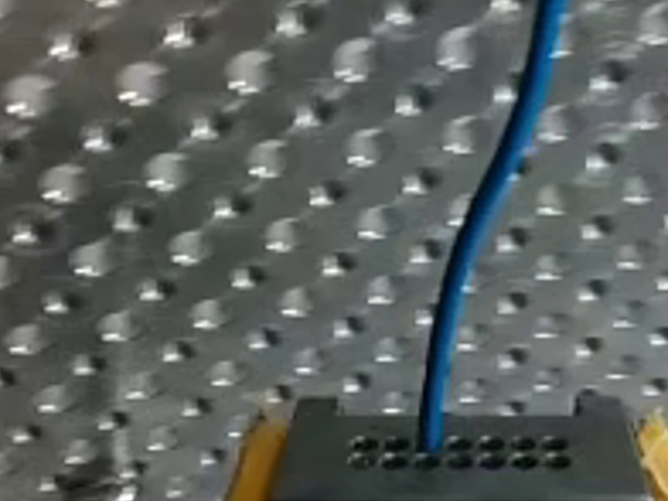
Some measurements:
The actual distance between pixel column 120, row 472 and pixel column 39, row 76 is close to 0.115 metres.
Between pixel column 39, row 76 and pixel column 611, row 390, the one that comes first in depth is pixel column 39, row 76.
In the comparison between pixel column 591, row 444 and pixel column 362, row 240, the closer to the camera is pixel column 591, row 444.
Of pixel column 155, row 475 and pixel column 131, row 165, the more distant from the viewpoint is pixel column 155, row 475.
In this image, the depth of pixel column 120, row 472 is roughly 0.268 metres.
